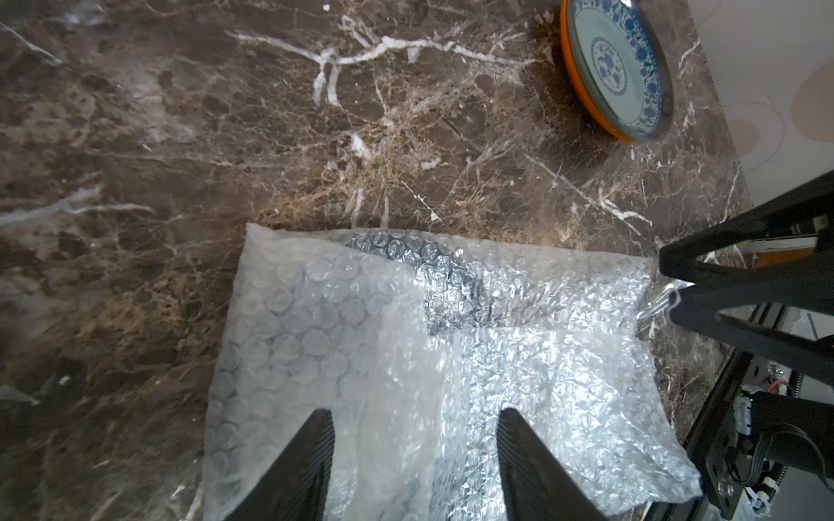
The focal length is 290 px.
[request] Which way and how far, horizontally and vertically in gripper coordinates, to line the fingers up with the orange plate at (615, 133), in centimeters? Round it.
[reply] right by 17 centimeters, up by 7 centimeters
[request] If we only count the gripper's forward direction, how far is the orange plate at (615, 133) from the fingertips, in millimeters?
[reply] 207 millimeters
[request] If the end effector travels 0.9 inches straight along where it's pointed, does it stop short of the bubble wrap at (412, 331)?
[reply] yes
